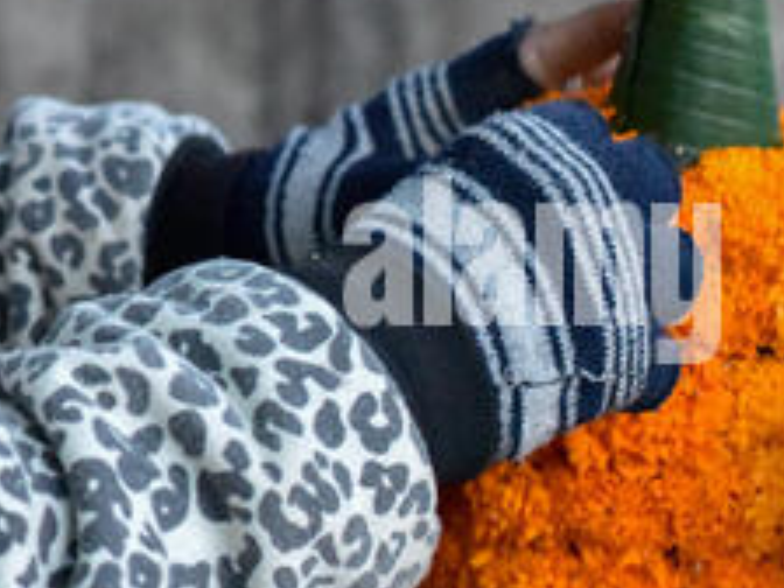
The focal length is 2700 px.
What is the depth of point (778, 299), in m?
0.95
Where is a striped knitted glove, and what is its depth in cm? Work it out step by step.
Position in the image: (519, 281)
Edge pixels: (393, 372), (673, 169)
Size in pixels = sqrt((673 - 393)^2 + (372 - 169)^2) = 346 px
Real size: about 11.7 cm
Depth = focal length * real size / size in pixels = 2700 * 11.7 / 346 = 91.3 cm
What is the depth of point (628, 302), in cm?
91.6
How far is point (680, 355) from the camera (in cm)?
94.2
